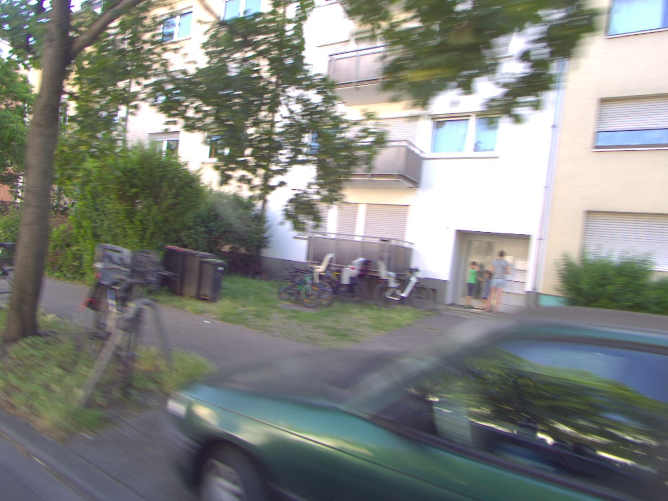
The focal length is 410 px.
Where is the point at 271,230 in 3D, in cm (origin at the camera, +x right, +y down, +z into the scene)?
(-241, -73, 1578)

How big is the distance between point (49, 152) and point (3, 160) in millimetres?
13782

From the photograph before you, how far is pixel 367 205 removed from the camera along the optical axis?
13.9 meters

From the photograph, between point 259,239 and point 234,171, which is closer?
point 234,171

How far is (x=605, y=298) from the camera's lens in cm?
938

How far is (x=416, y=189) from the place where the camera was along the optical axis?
12917mm

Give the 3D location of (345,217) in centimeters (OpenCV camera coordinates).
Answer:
(37, -110, 1434)

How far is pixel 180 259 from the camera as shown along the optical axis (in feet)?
31.2

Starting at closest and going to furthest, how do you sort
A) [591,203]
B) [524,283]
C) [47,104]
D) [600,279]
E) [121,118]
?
[47,104] < [121,118] < [600,279] < [591,203] < [524,283]

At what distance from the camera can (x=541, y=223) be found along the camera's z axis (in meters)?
11.0

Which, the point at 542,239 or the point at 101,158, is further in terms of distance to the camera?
the point at 542,239

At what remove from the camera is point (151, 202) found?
849cm

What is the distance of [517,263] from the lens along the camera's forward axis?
12501 millimetres

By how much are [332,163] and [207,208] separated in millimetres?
7437

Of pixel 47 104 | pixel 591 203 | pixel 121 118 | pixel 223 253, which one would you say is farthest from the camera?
pixel 223 253

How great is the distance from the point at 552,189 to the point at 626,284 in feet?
9.80

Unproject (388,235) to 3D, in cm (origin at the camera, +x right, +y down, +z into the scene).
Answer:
(178, -45, 1347)

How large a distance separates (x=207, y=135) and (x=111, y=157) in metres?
2.78

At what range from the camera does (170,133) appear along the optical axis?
5.84 m

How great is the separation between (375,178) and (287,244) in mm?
4677

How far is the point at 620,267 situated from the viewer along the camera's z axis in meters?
9.42

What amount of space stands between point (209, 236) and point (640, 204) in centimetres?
1235

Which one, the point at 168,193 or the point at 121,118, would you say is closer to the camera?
the point at 121,118
